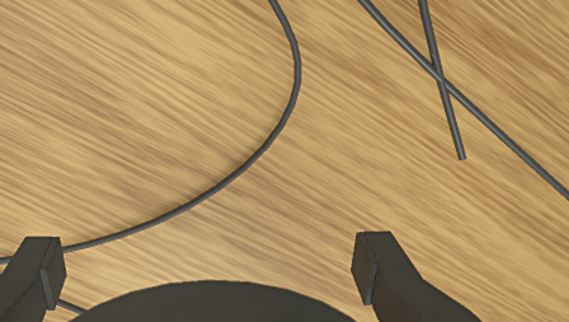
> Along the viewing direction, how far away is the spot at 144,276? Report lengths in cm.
28.5cm
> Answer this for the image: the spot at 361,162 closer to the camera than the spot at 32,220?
no
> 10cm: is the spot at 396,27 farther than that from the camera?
yes
